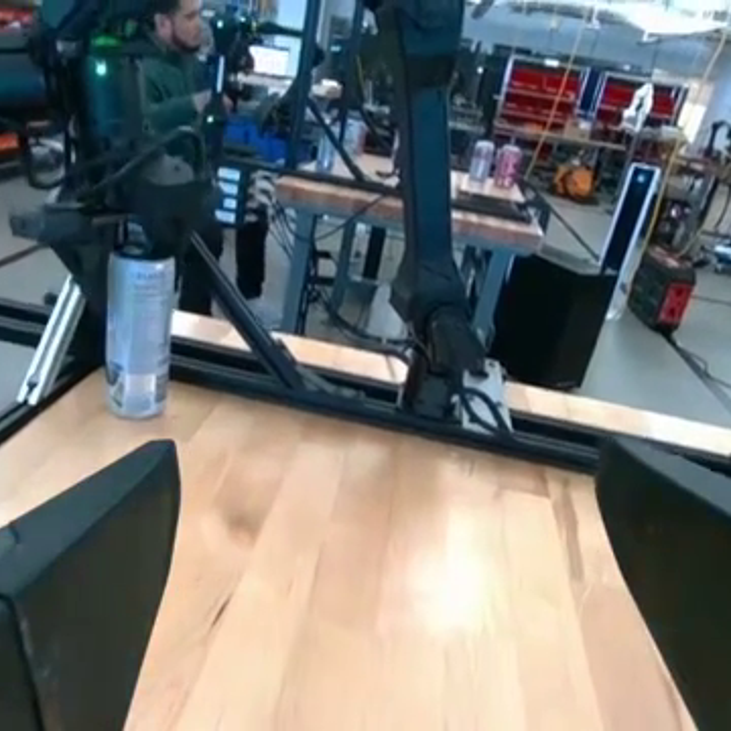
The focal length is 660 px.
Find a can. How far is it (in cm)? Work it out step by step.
Position in the image: (143, 275)
Edge pixels: (105, 330), (168, 333)
Size in pixels = √((168 − 105)² + (333 − 330)²) = 63 px
True size ≈ 5.5 cm
Distance from the camera = focal length × true size ÷ size in pixels = 660 × 5.5 ÷ 63 = 57.6 cm
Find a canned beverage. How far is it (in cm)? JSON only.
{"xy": [508, 161], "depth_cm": 223.5}
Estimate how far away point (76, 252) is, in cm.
57.0
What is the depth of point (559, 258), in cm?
278.8
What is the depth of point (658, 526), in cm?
8.8
